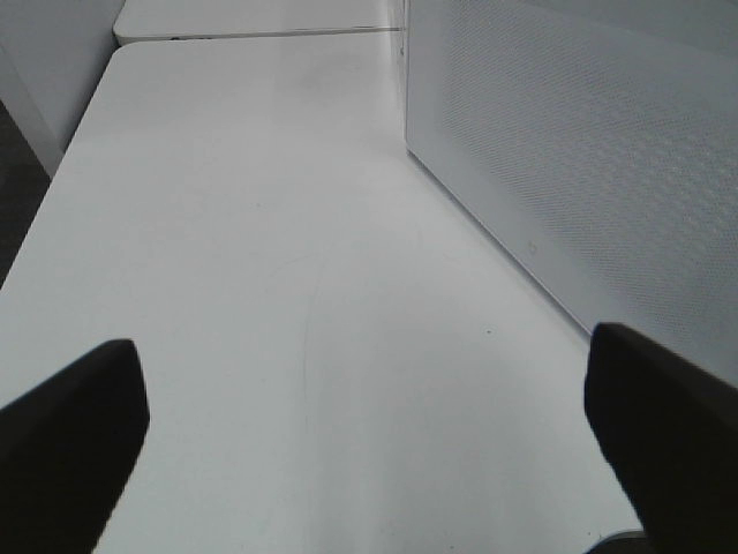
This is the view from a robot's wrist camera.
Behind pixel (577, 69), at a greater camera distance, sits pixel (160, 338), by 11.1 centimeters.
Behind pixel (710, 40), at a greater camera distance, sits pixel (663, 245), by 6.9 centimeters.
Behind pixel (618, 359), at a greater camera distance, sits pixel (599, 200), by 23.4 centimeters.
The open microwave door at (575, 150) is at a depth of 34.3 centimeters.
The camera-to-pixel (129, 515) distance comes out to 34.8 centimeters.
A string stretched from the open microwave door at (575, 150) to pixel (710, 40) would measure 10.5 centimeters.
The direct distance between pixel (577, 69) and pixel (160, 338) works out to 33.5 centimeters.
